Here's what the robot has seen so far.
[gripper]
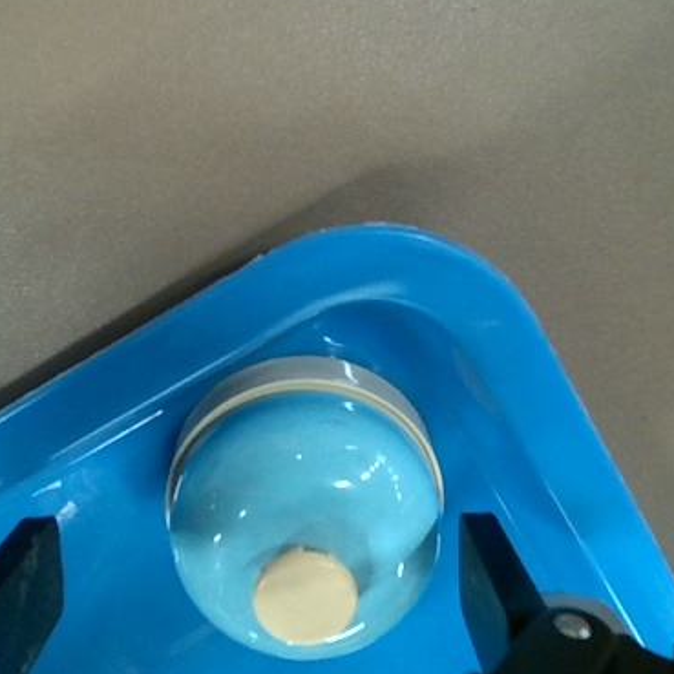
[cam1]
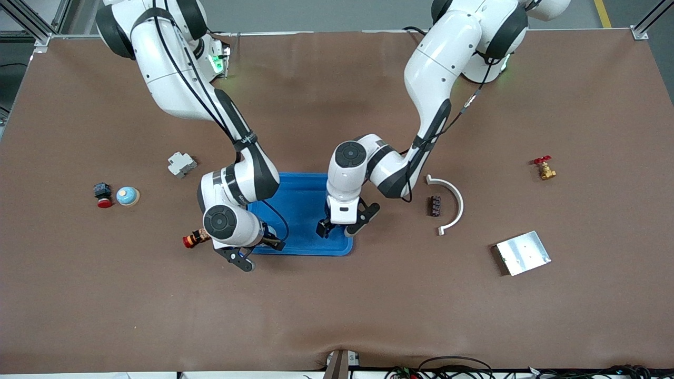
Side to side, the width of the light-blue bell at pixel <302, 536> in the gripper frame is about 0.059 m.
